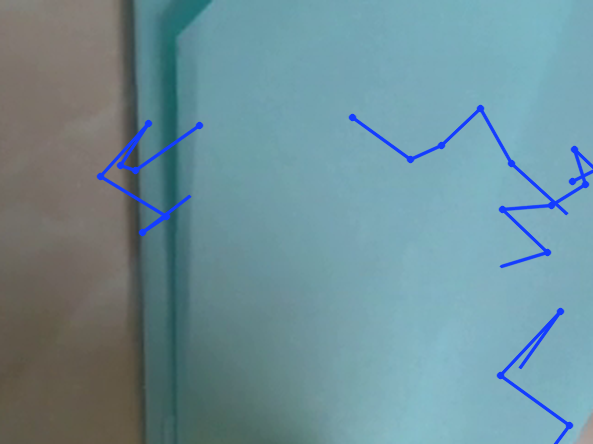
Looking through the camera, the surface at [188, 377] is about 78 mm away.
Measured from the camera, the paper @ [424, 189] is 92 mm away.
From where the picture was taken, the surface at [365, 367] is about 92 mm away.
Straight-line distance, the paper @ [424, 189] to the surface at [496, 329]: 29 mm.
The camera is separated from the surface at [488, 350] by 107 mm.
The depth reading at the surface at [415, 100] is 88 mm.
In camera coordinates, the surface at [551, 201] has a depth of 109 mm.
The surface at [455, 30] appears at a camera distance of 90 mm.
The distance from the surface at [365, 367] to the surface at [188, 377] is 25 mm.
